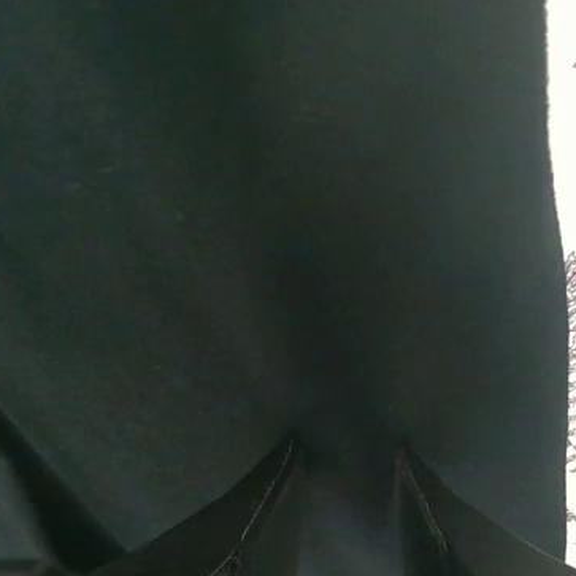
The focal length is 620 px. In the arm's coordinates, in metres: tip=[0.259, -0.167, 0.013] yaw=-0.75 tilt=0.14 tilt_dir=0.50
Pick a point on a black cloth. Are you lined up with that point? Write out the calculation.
Black cloth: pixel (192, 229)
Spot straight below the gripper: (345, 457)
Offset right in the image ~ -0.026 m
Offset up in the image ~ 0.060 m
Image right, in the arm's axes = (cos(yaw), sin(yaw)) = (cos(-0.75), sin(-0.75)) = (0.732, -0.682)
Image up, in the arm's axes = (-sin(yaw), cos(yaw)) = (0.682, 0.732)
Move = offset right * image right + offset up * image up = -0.026 * (0.732, -0.682) + 0.060 * (0.682, 0.732) = (0.022, 0.062) m
Goal = tip + move = (0.259, -0.167) + (0.022, 0.062) = (0.281, -0.105) m
Distance to move = sqrt(0.022**2 + 0.062**2) = 0.066 m
Lined up (within 0.02 m)? 0.066 >= 0.02, so no
